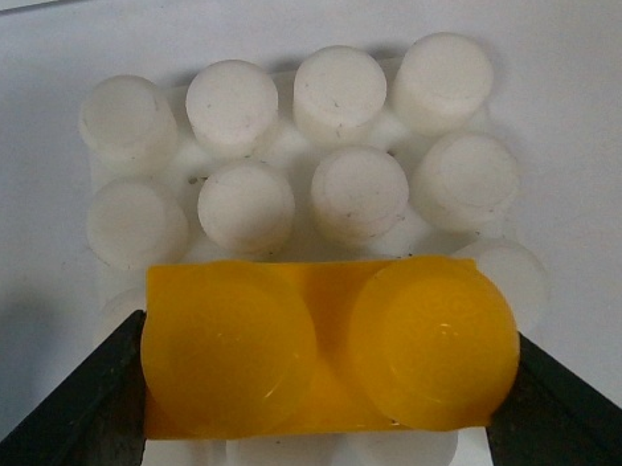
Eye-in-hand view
- Could you tell me whether the orange-yellow block would fit into a gap 10 mm wide? (Y/N)
- N
- how long is the orange-yellow block
Give it in millimeters. Roughly is fine. Tell me briefly.
- It comes to about 55 mm.
